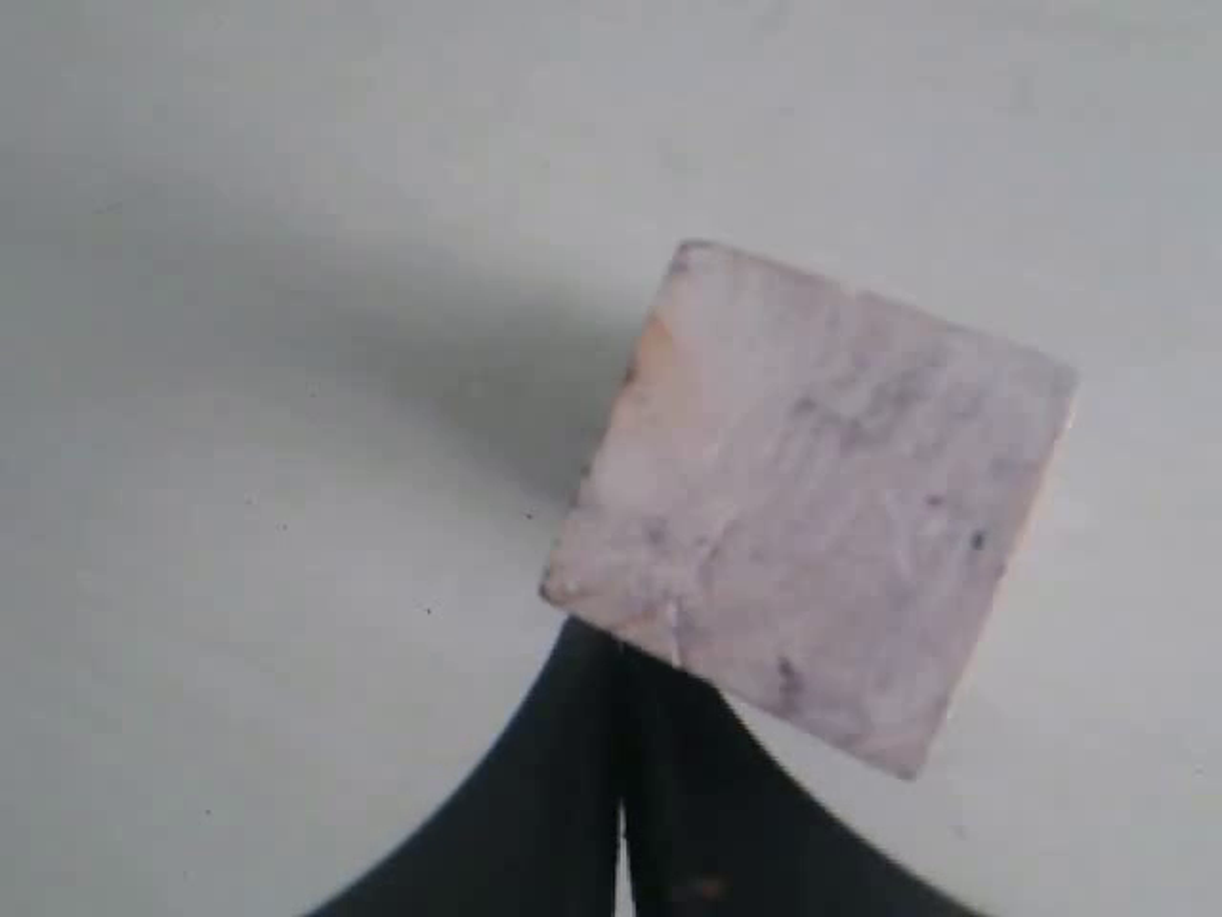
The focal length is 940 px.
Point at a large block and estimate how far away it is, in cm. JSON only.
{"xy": [812, 478], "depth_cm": 8.6}
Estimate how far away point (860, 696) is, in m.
0.082
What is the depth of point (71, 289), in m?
0.411
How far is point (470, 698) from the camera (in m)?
0.333
